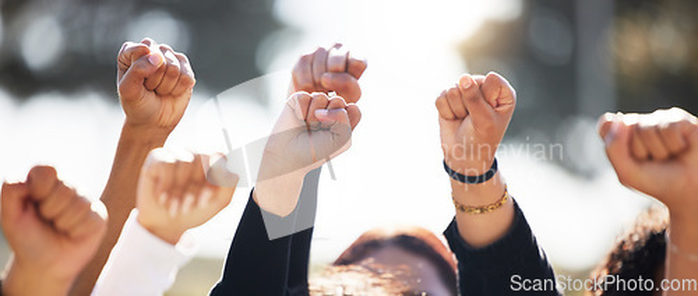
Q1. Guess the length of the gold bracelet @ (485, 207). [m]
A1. around 0.06 meters

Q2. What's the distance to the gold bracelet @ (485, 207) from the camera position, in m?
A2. around 1.38 meters

